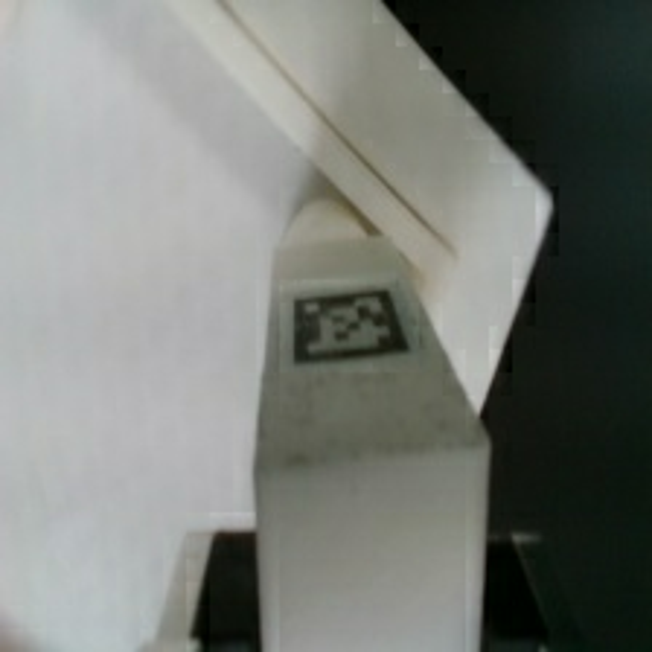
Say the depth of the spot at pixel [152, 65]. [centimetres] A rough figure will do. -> 14
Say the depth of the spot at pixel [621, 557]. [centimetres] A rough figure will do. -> 18
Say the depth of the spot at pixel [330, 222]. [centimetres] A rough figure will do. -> 14
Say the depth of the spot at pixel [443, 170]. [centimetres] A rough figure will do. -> 13
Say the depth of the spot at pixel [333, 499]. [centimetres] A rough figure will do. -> 6
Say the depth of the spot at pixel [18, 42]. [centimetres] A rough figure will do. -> 13
